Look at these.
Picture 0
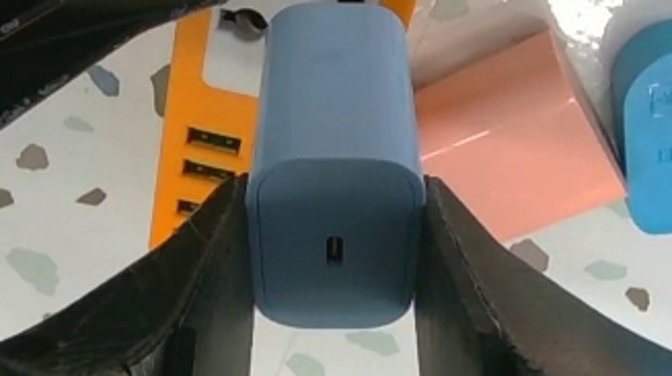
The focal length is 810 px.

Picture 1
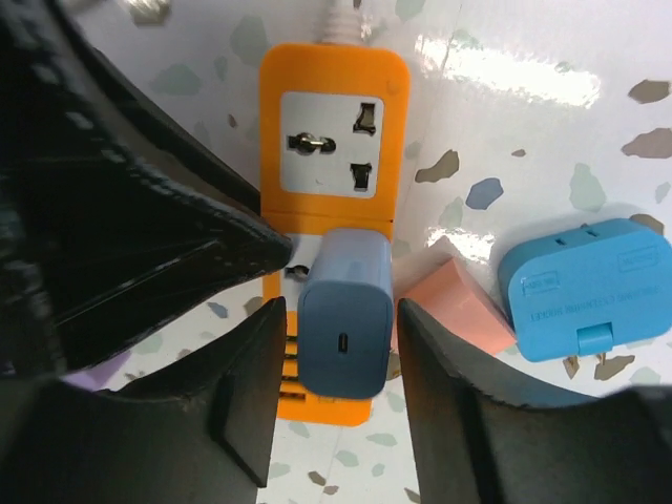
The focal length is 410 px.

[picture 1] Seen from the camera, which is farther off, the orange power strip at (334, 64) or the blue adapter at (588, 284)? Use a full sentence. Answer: Of the orange power strip at (334, 64) and the blue adapter at (588, 284), the camera is farther from the blue adapter.
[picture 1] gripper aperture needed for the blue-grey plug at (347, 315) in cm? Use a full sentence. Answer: From the image, the width of the blue-grey plug at (347, 315) is estimated at 2.7 centimetres.
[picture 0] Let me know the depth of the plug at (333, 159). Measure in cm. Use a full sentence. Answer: From the lens, the plug at (333, 159) is about 11.9 centimetres away.
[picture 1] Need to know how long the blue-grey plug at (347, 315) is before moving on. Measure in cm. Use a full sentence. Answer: Measured end to end, the blue-grey plug at (347, 315) is approximately 5.6 centimetres.
